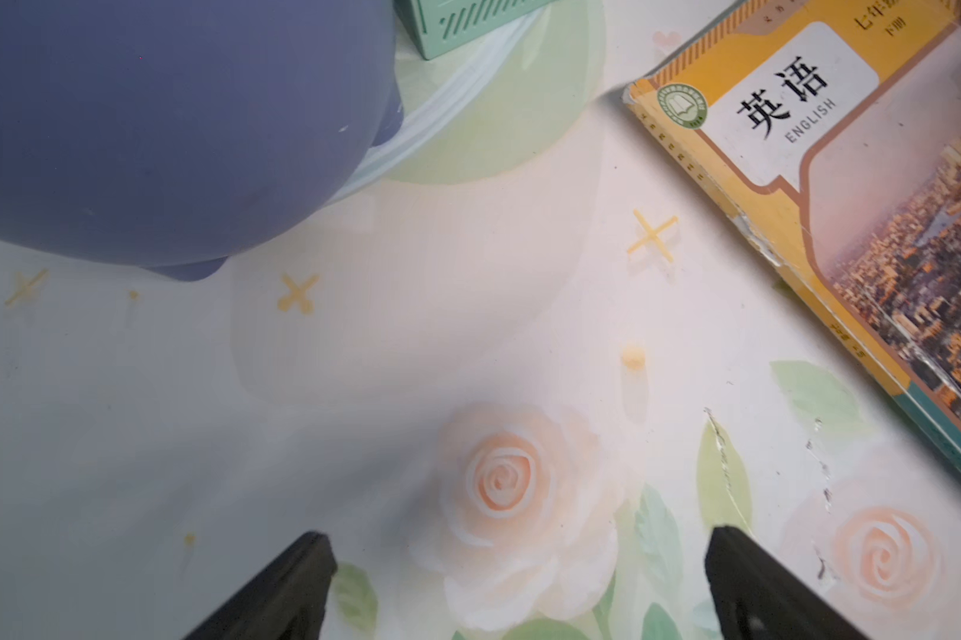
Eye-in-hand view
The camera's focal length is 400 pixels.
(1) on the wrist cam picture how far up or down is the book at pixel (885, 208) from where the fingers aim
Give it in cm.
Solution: 3.4 centimetres up.
